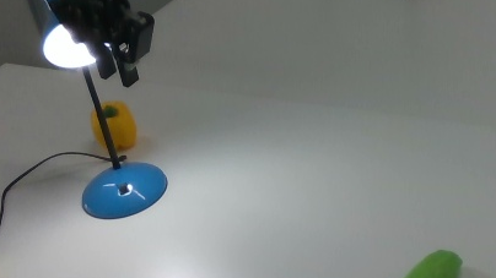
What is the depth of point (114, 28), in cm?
82.6
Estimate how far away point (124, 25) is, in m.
0.85
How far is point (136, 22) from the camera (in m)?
0.80
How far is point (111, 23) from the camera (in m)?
0.82
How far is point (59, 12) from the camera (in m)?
0.86
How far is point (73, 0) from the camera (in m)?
0.79
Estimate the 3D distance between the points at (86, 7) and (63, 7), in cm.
4.7
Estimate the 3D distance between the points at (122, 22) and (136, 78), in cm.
7.6
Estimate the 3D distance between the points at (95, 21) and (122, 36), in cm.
3.5
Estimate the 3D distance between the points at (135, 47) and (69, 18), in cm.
10.3
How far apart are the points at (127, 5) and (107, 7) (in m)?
0.02
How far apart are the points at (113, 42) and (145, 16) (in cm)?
5.2
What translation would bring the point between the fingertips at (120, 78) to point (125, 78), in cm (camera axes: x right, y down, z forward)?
1.3, 0.2, -2.6
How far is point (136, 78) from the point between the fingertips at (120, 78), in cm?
3.1
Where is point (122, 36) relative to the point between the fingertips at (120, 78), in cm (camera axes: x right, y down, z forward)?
1.6, -4.4, -5.6
